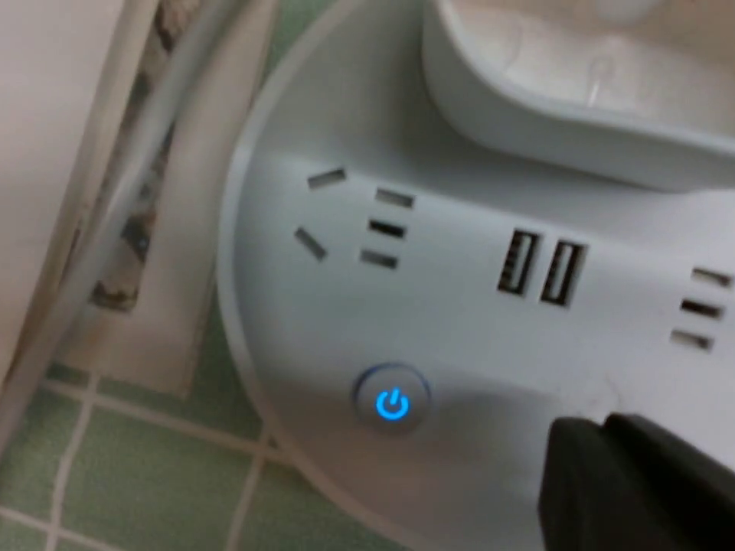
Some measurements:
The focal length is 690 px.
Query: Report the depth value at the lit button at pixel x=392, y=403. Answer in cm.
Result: 14.5
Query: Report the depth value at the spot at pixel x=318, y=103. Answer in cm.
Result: 13.9
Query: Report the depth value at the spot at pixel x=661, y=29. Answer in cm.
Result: 14.0
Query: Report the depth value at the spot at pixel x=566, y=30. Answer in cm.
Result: 14.1
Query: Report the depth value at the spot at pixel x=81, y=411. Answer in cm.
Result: 18.1
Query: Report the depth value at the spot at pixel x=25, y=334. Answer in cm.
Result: 14.3
